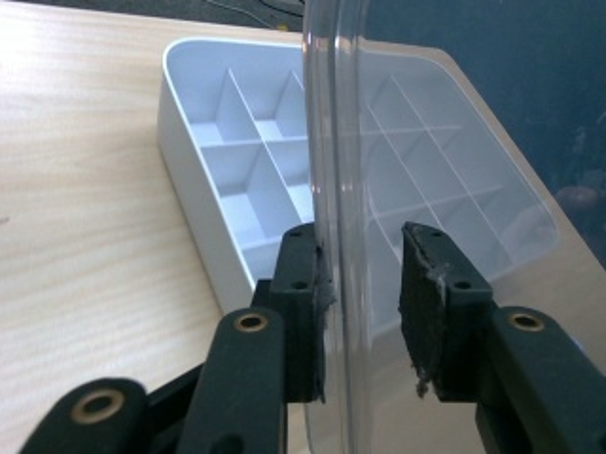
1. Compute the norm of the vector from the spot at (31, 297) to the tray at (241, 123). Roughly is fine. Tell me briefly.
Estimated: 7 inches.
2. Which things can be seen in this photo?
A white tray with compartments, a clear plastic sheet or panel, a light wooden tabletop and two black gripper fingers are in view.
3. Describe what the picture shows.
A black two-fingered gripper is positioned around the edge of a piece of clear plastic, with a white divided tray on a light wooden table behind it.
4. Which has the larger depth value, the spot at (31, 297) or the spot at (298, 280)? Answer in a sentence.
The more distant is the spot at (31, 297).
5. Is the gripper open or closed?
The gripper is open, with a gap between its two fingers.
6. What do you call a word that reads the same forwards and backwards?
It is called a palindrome.
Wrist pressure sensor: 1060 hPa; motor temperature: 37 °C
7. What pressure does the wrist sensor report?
1060 hPa
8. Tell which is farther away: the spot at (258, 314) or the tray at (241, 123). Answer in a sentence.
The tray at (241, 123) is farther.
